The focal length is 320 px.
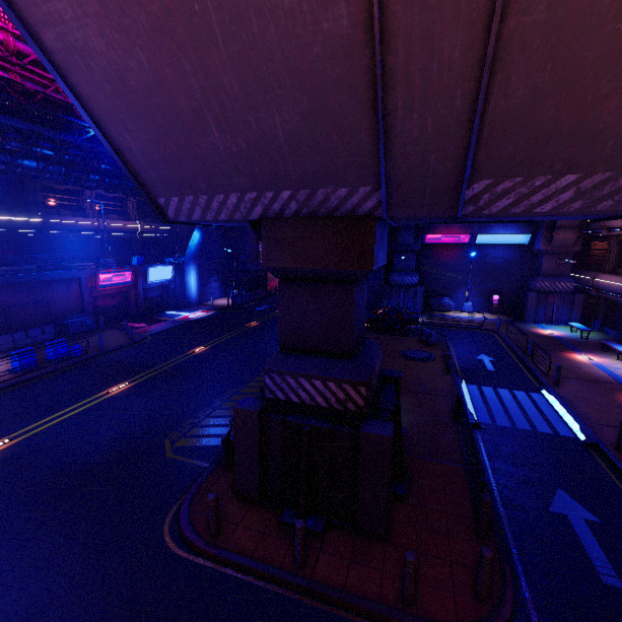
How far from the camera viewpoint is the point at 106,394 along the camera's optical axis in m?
15.2

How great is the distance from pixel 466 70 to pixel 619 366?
22.3 meters

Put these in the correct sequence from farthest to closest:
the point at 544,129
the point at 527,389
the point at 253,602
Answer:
the point at 527,389 → the point at 253,602 → the point at 544,129

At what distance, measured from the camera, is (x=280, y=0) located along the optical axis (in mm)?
4272

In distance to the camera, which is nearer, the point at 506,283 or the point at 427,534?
the point at 427,534

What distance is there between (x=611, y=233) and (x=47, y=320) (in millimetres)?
42014

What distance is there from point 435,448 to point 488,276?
2707 centimetres

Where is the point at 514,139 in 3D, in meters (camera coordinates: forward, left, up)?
(5.06, -3.18, 2.69)

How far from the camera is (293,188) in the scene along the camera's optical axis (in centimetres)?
679

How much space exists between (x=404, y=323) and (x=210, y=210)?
1926 centimetres

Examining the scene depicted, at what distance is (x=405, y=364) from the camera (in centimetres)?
1885

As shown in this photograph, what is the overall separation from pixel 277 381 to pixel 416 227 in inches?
1068

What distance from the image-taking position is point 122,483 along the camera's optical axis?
381 inches

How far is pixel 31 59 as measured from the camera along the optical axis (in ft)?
76.7

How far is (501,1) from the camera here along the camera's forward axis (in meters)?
3.79

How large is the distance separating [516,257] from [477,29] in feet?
109

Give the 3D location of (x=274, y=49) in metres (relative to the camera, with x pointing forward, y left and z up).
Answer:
(4.76, 0.55, 3.89)

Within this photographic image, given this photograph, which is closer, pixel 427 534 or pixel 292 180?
pixel 292 180

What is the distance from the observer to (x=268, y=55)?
4841 millimetres

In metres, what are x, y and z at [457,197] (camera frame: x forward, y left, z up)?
(6.11, -2.75, 2.15)

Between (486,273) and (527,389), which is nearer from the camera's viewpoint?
(527,389)

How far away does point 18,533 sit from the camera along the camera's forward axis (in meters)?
7.99

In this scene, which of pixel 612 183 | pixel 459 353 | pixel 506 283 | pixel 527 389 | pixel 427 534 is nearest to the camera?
pixel 612 183
